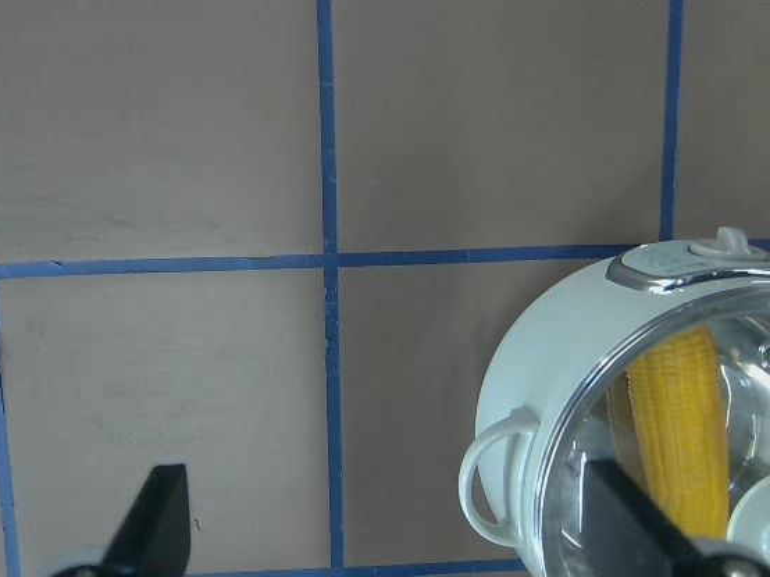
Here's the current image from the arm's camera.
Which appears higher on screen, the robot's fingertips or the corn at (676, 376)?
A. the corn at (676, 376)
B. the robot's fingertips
A

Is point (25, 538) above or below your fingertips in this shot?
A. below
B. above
A

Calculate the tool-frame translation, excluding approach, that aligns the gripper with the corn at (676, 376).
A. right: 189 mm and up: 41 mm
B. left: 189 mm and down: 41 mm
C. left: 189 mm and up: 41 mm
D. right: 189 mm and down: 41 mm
D

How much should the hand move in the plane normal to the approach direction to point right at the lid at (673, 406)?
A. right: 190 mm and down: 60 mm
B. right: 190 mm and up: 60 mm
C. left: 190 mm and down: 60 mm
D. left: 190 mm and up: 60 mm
A

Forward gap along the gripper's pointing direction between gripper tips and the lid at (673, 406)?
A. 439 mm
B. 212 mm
B

